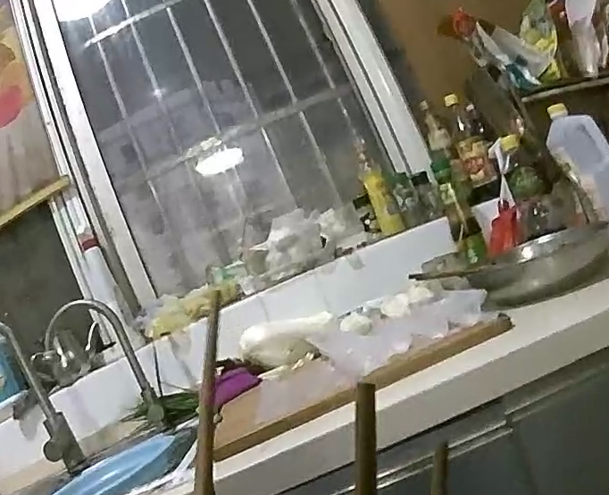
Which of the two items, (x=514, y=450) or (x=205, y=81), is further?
(x=205, y=81)

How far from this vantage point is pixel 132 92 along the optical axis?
1.364 metres

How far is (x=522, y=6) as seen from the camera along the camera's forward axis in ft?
3.967

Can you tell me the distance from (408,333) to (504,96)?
1.909 ft

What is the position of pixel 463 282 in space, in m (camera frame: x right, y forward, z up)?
(0.237, 0.802, -0.048)

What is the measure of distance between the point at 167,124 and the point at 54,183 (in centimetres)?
32.3

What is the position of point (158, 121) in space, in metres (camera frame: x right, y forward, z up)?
(-0.370, 1.358, 0.337)

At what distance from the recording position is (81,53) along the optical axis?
1.365m

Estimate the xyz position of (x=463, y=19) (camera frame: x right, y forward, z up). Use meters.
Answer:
(0.285, 0.982, 0.461)

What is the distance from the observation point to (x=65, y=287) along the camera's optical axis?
1.186 meters

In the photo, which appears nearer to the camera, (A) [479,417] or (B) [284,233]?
(A) [479,417]

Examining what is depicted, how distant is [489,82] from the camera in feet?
3.382

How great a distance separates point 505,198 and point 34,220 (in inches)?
40.73

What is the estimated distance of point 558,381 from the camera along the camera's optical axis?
0.541 metres

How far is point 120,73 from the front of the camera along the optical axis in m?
1.367

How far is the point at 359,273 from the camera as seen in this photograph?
3.542 ft

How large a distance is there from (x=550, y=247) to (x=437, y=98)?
49.8cm

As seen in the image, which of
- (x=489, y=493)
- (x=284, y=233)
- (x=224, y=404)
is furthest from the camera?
(x=284, y=233)

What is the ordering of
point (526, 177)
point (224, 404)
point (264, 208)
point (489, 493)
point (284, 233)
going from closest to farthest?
point (489, 493) → point (224, 404) → point (526, 177) → point (284, 233) → point (264, 208)

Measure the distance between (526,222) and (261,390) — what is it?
1.810 ft

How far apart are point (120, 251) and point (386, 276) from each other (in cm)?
60.9

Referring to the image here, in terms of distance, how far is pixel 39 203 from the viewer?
1.186m
